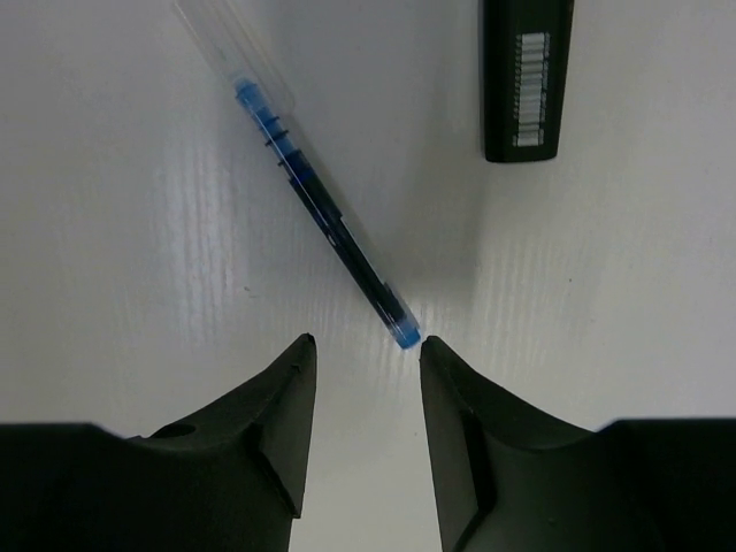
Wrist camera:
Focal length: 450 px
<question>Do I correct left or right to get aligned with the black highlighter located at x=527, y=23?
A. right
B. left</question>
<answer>A. right</answer>
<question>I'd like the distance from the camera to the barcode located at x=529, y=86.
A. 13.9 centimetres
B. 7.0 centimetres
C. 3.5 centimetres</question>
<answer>A. 13.9 centimetres</answer>
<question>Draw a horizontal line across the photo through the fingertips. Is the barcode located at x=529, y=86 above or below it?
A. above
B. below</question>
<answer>A. above</answer>
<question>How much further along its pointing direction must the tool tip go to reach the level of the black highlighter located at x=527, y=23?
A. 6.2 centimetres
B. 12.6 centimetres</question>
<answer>A. 6.2 centimetres</answer>
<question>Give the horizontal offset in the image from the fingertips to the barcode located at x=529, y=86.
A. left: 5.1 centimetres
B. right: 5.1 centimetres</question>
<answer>B. right: 5.1 centimetres</answer>
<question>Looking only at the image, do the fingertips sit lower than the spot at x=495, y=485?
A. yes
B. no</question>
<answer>B. no</answer>
